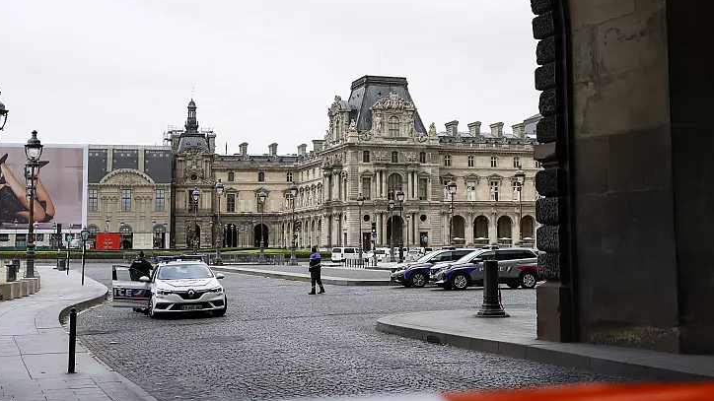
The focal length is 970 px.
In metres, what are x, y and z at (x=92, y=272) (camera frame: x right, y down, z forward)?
(-14.39, 3.88, 55.11)

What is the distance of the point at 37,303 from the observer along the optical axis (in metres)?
24.1

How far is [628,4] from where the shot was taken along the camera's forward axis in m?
10.3

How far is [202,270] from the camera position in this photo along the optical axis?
22.2 m

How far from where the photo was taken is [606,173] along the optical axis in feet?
35.2

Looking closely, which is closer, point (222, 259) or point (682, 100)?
point (682, 100)

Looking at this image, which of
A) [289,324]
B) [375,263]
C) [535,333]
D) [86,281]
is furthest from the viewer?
[375,263]

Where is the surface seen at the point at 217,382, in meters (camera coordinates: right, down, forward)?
(-1.37, 1.80, 9.93)

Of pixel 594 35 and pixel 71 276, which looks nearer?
pixel 594 35

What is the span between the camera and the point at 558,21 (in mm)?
11554

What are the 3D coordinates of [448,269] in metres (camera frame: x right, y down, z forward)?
(3.16, 2.37, 33.31)

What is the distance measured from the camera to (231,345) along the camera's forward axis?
1404cm

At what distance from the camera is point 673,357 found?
9436 millimetres

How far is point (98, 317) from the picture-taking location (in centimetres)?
2139

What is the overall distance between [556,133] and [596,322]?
90.4 inches

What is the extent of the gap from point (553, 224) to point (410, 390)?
371cm

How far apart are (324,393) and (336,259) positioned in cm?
6306

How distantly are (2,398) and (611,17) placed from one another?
728 cm

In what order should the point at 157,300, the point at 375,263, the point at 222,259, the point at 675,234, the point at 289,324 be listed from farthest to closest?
the point at 222,259
the point at 375,263
the point at 157,300
the point at 289,324
the point at 675,234

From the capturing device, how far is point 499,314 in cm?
1652

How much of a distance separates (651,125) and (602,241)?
5.13 ft

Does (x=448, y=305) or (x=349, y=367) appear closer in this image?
(x=349, y=367)

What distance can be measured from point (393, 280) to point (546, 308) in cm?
2462
